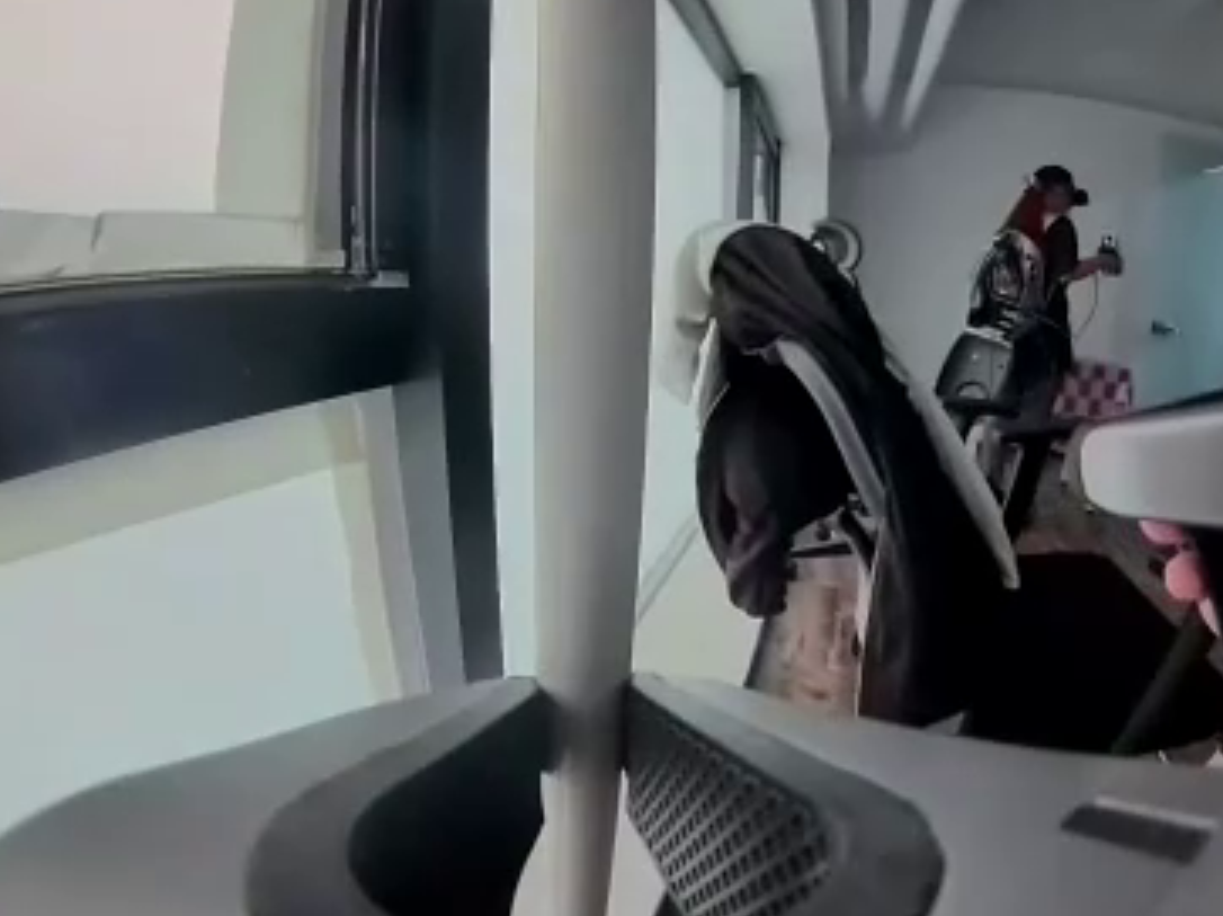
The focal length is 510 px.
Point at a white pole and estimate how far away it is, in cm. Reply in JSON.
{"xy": [572, 356], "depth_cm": 8.5}
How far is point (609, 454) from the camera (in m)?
0.089
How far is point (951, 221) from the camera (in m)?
2.593
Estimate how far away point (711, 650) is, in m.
1.169
